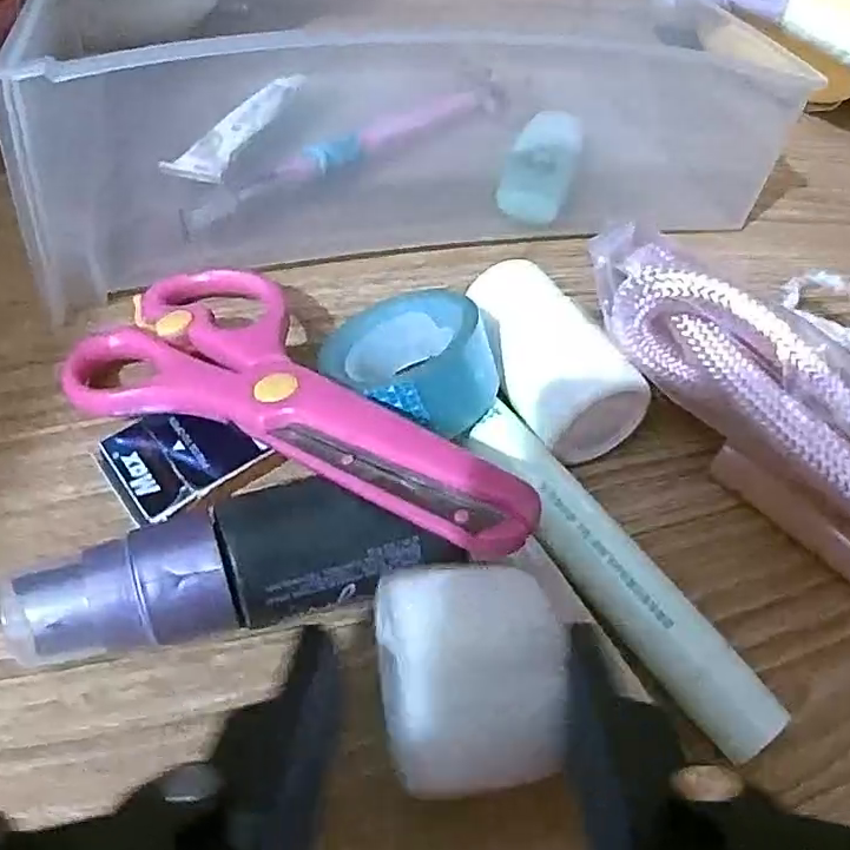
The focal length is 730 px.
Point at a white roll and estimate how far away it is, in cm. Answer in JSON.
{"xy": [469, 693], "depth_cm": 10.3}
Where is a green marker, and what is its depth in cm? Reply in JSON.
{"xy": [628, 599], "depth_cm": 14.0}
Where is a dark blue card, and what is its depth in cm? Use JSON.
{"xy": [175, 463], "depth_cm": 15.2}
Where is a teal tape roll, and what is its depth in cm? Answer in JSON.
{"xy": [416, 351], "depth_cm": 16.7}
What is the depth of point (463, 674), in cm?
10.3
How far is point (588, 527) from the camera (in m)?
0.15
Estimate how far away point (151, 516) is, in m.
0.14
